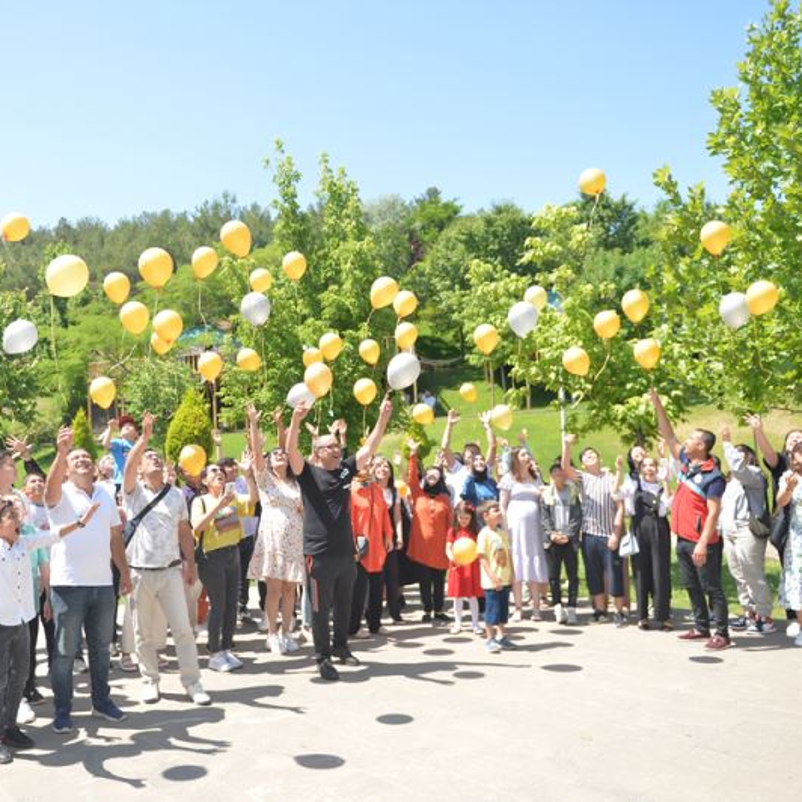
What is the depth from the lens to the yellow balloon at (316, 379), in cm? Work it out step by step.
Edge pixels: (318, 361), (318, 398)
Real size across the view ~ 33.2 cm
Size in the image = 398 - 361 = 37 px
Focal length ~ 830 px
Depth = focal length * real size / size in the image = 830 * 33.2 / 37 = 744.8 cm
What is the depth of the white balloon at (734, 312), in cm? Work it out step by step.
Edge pixels: (734, 292), (734, 328)
Real size across the view ~ 33.0 cm
Size in the image = 328 - 292 = 36 px
Depth = focal length * real size / size in the image = 830 * 33.0 / 36 = 760.8 cm
